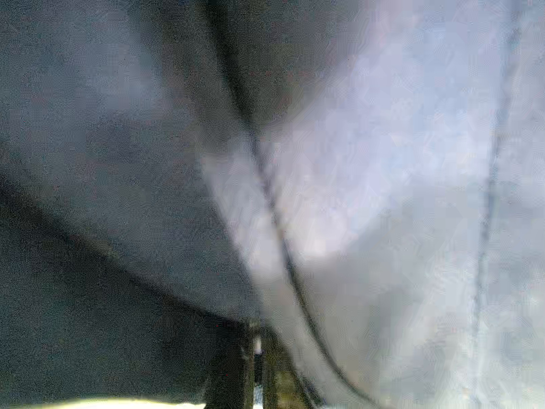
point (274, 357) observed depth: 3 in
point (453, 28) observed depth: 2 in
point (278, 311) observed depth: 3 in
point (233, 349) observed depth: 3 in
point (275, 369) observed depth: 3 in
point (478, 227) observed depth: 3 in
